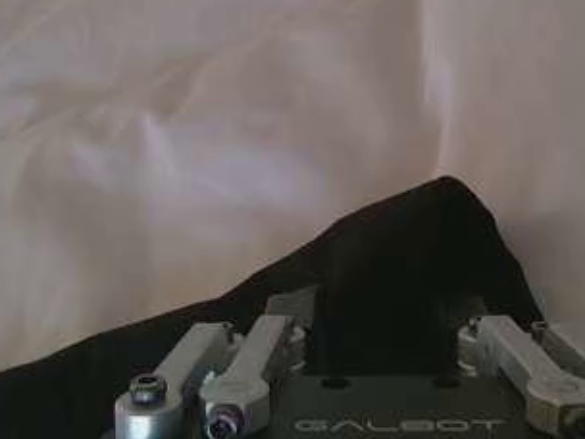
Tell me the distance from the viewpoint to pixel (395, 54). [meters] About 0.308 metres.
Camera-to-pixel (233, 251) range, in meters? About 0.288 metres.
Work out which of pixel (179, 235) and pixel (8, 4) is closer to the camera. Pixel (179, 235).
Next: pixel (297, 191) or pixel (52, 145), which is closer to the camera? Pixel (297, 191).
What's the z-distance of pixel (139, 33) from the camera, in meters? About 0.452 metres.
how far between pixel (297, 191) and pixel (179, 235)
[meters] About 0.053 metres.
